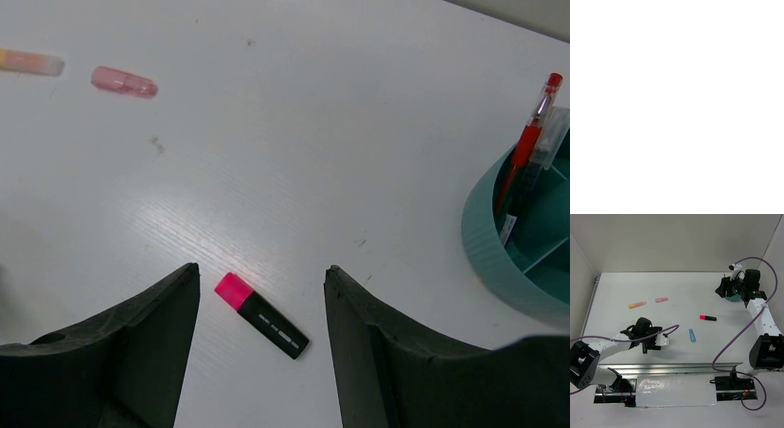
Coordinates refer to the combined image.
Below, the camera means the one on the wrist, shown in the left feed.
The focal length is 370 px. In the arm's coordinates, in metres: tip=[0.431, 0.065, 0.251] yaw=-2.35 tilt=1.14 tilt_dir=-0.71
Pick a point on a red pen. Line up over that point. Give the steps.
Red pen: at (527, 142)
Where the gripper would land: (303, 306)
Gap right in the image ≈ 0.175 m
Gap up in the image ≈ 0.111 m
Image right, in the arm's axes = (cos(yaw), sin(yaw)) = (cos(-2.35), sin(-2.35)) = (-0.703, -0.711)
Image up, in the arm's axes = (-sin(yaw), cos(yaw)) = (0.711, -0.703)
Move = gap right × image right + gap up × image up = 0.175 × (-0.703, -0.711) + 0.111 × (0.711, -0.703) = (-0.044, -0.202) m
Target = tip + move = (0.431, 0.065) + (-0.044, -0.202) = (0.387, -0.137) m
Length of the move = √((-0.044)² + (-0.202)²) = 0.207 m
Lined up to begin with (within 0.02 m)? 0.207 ≥ 0.02, so no
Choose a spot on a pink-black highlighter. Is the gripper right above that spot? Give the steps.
Pink-black highlighter: at (259, 328)
Where the gripper would land: (303, 306)
Gap right in the image ≈ -0.041 m
Gap up in the image ≈ -0.021 m
Image right, in the arm's axes = (cos(yaw), sin(yaw)) = (cos(-2.35), sin(-2.35)) = (-0.703, -0.711)
Image up, in the arm's axes = (-sin(yaw), cos(yaw)) = (0.711, -0.703)
Move = gap right × image right + gap up × image up = -0.041 × (-0.703, -0.711) + (-0.021) × (0.711, -0.703) = (0.014, 0.044) m
Target = tip + move = (0.431, 0.065) + (0.014, 0.044) = (0.445, 0.109) m
Length of the move = √(0.014² + 0.044²) = 0.046 m
Lined up (within 0.02 m)? 0.046 ≥ 0.02, so no
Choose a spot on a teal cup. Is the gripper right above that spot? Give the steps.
Teal cup: at (495, 257)
Where the gripper would land: (303, 306)
Gap right in the image ≈ 0.154 m
Gap up in the image ≈ 0.032 m
Image right, in the arm's axes = (cos(yaw), sin(yaw)) = (cos(-2.35), sin(-2.35)) = (-0.703, -0.711)
Image up, in the arm's axes = (-sin(yaw), cos(yaw)) = (0.711, -0.703)
Move = gap right × image right + gap up × image up = 0.154 × (-0.703, -0.711) + 0.032 × (0.711, -0.703) = (-0.086, -0.132) m
Target = tip + move = (0.431, 0.065) + (-0.086, -0.132) = (0.345, -0.067) m
Length of the move = √((-0.086)² + (-0.132)²) = 0.158 m
Lined up (within 0.02 m)? 0.158 ≥ 0.02, so no
